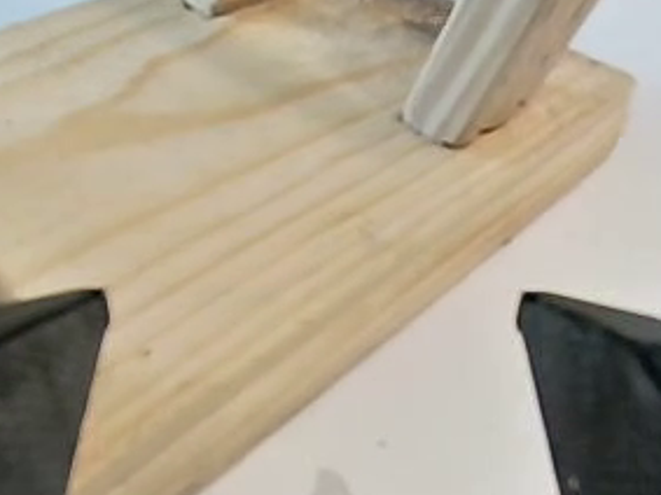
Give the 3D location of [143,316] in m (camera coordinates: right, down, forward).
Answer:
(-0.036, 0.013, 0.134)

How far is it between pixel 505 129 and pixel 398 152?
3.4 centimetres

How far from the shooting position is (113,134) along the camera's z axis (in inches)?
6.99

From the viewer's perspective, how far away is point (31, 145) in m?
0.171

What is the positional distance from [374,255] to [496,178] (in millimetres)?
45

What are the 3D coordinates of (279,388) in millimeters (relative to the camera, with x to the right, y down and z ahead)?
(-10, 28, 137)

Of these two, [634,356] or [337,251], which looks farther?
[337,251]

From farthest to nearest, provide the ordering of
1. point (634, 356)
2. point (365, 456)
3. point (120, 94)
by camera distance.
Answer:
1. point (120, 94)
2. point (365, 456)
3. point (634, 356)

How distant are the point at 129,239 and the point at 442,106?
8.9 centimetres

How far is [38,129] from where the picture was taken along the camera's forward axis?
6.93 inches

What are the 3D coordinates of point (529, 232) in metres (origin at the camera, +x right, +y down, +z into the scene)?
(0.053, -0.004, 0.193)

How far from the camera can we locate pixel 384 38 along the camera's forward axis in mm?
228

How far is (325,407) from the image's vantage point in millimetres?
144

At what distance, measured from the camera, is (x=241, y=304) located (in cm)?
14.1

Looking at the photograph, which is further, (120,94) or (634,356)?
(120,94)

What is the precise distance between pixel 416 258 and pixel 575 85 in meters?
0.093

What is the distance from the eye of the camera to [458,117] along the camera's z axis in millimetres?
188

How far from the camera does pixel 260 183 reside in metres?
0.168

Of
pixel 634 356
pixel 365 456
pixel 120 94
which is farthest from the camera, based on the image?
pixel 120 94

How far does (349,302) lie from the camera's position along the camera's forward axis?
14.8 centimetres

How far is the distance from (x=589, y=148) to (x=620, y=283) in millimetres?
46

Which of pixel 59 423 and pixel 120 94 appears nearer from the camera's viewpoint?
pixel 59 423

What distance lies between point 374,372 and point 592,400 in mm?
74
